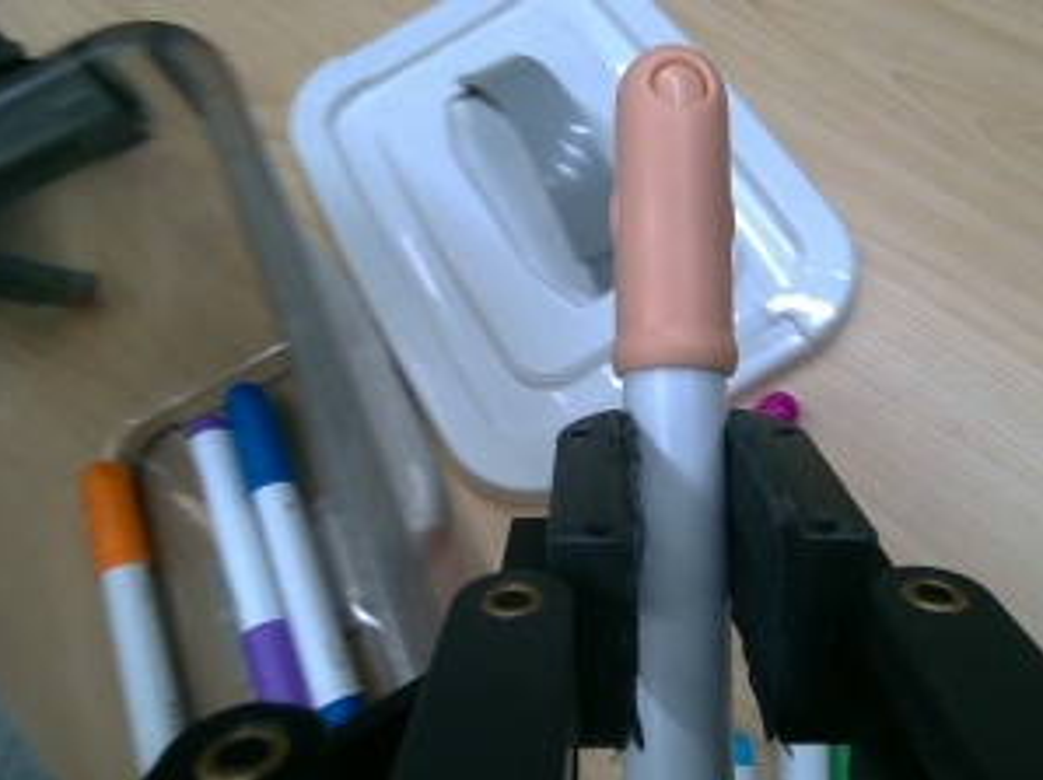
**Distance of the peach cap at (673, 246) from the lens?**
9.5 centimetres

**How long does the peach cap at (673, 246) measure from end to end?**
4.1 centimetres

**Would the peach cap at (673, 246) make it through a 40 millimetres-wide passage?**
yes

